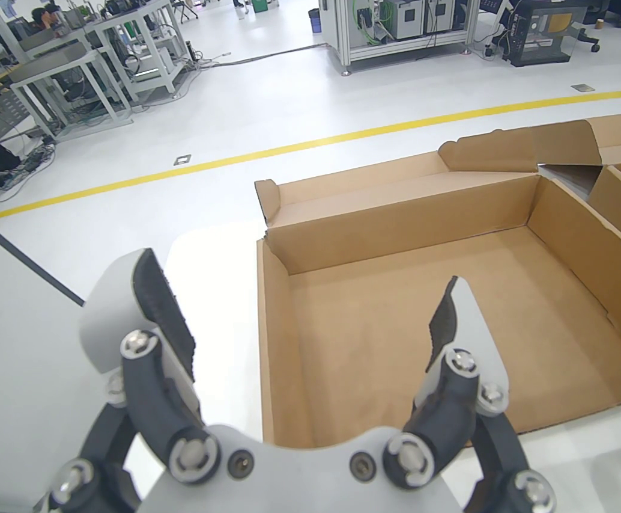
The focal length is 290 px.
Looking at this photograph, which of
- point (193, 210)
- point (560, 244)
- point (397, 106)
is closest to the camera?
point (560, 244)

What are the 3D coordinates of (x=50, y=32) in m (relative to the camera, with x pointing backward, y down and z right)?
(-2.966, -2.566, -2.974)

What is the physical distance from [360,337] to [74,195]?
106.20 inches

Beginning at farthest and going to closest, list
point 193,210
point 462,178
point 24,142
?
1. point 24,142
2. point 193,210
3. point 462,178

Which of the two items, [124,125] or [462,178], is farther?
[124,125]

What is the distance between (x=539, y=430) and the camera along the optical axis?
8.30 inches

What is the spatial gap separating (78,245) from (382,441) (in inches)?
85.94

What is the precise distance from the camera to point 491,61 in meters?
2.575

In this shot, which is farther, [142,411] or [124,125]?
[124,125]

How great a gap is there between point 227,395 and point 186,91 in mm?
3908

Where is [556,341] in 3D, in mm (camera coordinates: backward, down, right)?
(-251, 76, 220)

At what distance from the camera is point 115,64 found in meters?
2.953

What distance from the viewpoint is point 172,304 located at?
0.338 feet

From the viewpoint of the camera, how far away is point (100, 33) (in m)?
2.768

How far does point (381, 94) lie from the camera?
240.3 cm

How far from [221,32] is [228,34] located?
0.243 metres

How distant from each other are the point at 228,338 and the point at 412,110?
231.7cm

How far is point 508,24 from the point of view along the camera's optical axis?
7.784 ft

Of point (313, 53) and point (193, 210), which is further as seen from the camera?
point (313, 53)

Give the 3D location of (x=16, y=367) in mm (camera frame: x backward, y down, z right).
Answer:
(-387, 166, -443)

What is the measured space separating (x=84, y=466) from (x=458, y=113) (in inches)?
97.03

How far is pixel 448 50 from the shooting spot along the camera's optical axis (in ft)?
9.370

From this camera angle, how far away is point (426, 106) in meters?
2.147
